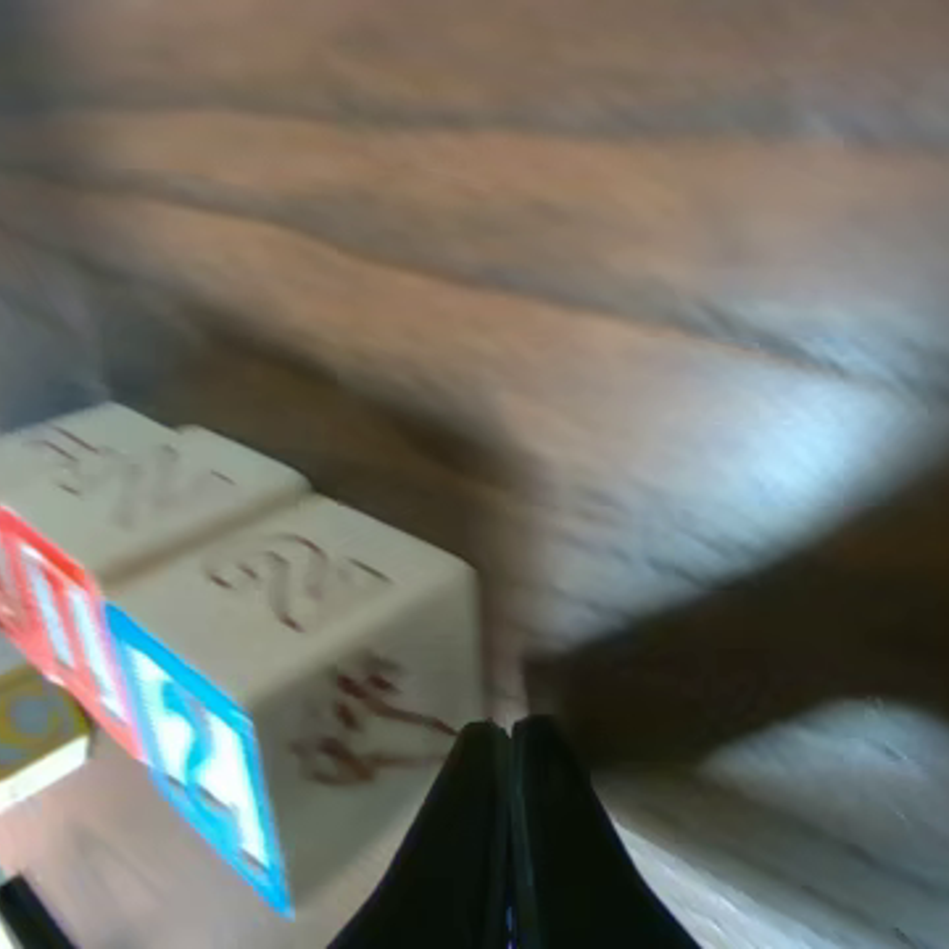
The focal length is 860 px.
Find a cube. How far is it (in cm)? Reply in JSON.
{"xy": [299, 631], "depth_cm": 8.5}
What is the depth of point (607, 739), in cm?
8.9
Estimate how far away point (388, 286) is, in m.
0.087
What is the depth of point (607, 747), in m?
0.089
